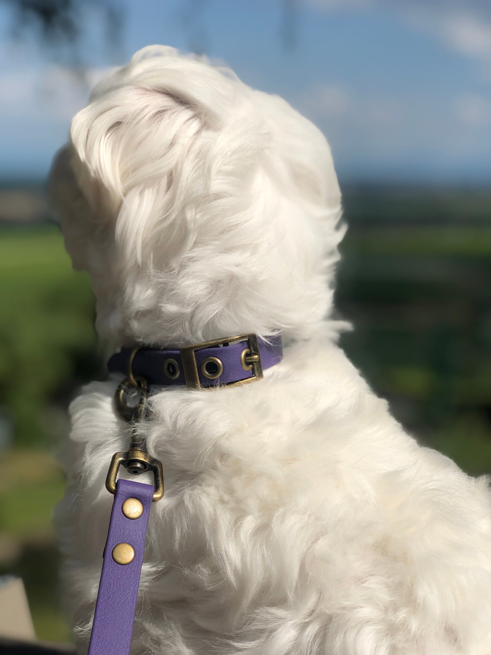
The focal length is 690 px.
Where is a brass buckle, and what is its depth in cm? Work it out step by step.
Position in the image: (218, 342)
Edge pixels: (183, 365), (260, 355)
Span in pixels = sqrt((260 - 183)**2 + (365 - 355)**2) = 78 px
Real span ~ 4.1 cm
Depth = focal length * real span / span in pixels = 690 * 4.1 / 78 = 36.3 cm
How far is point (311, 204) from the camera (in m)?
0.41
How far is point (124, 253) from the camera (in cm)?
37.3
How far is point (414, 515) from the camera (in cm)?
31.9
